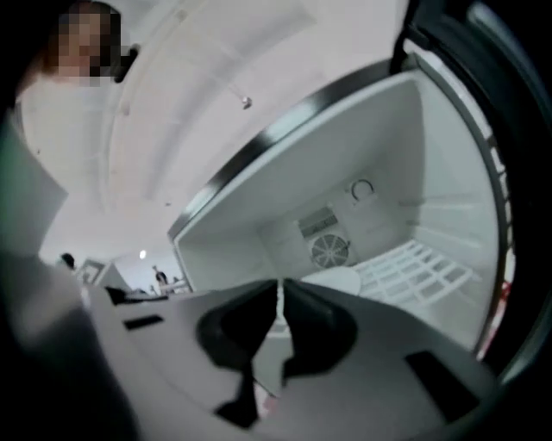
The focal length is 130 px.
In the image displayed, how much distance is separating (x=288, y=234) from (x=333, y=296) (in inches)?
9.67

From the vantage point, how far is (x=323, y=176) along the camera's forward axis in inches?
7.09

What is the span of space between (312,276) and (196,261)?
0.812 feet

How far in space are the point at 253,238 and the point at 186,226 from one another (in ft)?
0.631

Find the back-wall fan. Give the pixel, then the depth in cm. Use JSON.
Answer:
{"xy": [329, 251], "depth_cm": 27.1}

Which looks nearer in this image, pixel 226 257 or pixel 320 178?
pixel 320 178

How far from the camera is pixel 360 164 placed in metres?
0.191

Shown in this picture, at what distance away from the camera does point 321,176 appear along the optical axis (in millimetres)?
178

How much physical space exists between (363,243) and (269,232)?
223 mm

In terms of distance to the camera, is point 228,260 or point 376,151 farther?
point 228,260

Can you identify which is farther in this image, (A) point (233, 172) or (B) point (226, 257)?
(B) point (226, 257)

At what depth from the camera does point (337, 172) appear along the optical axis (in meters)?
0.190

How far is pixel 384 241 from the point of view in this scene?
0.227 m

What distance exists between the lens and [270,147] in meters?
0.094

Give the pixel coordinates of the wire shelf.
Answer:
[415,267]

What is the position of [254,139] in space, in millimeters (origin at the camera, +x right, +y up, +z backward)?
(-19, 64, -96)

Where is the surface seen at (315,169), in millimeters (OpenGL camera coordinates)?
(43, 58, -145)

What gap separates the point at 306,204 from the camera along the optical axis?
11.33 inches

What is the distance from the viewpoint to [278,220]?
32.1 cm
